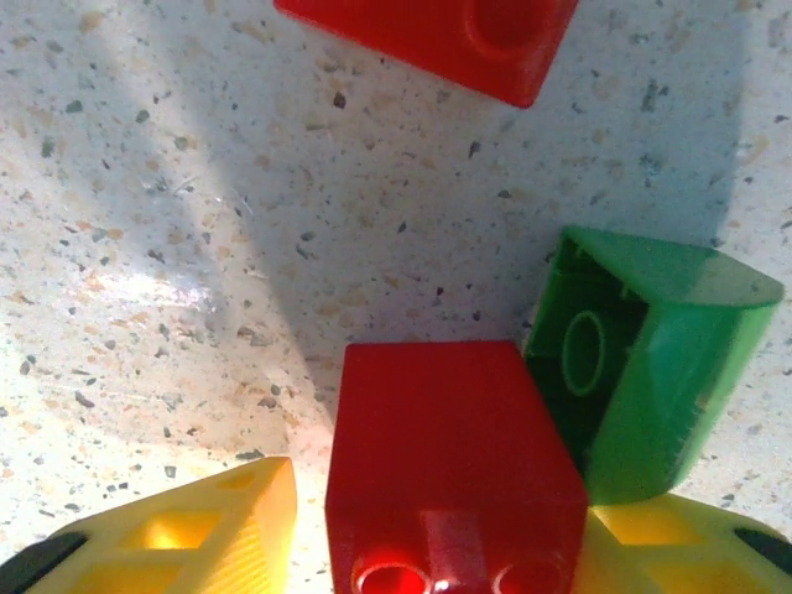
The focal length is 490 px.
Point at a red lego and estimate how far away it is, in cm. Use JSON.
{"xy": [458, 494], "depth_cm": 6.1}
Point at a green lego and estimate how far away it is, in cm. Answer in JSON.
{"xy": [650, 327], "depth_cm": 6.0}
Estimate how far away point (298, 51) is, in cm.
7.0
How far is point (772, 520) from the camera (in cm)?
11.3
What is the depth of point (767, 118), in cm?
7.5
